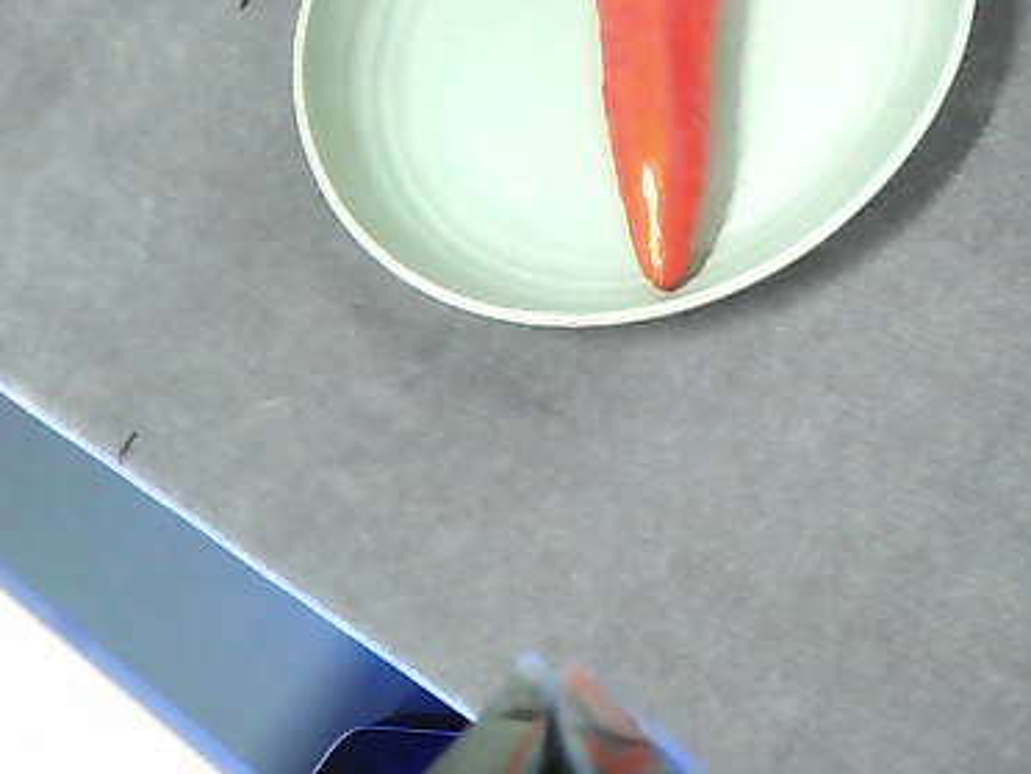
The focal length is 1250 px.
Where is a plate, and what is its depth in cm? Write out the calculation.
Location: (450, 40)
Endpoints: (295, 62), (957, 62)
Span in pixels = 957 - 295 = 662 px
Real span ≈ 19.9 cm
Depth = focal length × real span / span in pixels = 1250 × 19.9 / 662 = 37.6 cm
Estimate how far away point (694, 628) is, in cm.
32.8
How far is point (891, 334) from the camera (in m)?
0.336
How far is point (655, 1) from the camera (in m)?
0.351
